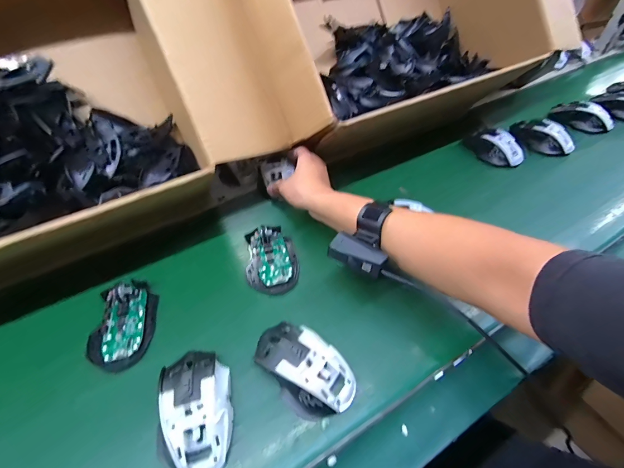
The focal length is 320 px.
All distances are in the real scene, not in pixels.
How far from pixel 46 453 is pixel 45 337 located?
0.138 m

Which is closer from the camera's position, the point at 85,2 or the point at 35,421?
the point at 35,421

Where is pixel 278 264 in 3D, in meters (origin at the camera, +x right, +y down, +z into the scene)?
(-0.047, 0.043, 0.443)

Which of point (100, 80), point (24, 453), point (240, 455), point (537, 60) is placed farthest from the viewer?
point (537, 60)

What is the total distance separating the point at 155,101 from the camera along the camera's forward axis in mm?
551

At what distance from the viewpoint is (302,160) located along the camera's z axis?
49.4cm

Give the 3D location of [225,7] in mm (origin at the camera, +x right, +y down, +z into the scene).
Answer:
(-127, -333, 465)

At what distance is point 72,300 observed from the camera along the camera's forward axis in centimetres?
46.9

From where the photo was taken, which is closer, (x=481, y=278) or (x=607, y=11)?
(x=481, y=278)

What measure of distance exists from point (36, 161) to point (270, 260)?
0.359 meters

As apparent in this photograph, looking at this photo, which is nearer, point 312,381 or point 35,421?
point 312,381

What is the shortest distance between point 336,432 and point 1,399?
0.381 metres

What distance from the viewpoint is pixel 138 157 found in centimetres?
48.7

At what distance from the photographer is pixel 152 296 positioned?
1.394ft

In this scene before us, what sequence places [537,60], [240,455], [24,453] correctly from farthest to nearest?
1. [537,60]
2. [24,453]
3. [240,455]

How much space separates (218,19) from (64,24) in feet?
1.313

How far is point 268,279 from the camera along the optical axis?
42.6 centimetres

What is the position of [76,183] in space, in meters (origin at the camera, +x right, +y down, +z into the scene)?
(-0.332, -0.071, 0.446)

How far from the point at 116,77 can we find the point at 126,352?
447 mm

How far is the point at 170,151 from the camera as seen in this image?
0.521 metres

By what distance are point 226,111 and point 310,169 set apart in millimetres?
143

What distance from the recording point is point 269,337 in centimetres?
35.9

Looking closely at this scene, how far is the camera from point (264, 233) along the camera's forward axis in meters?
0.462
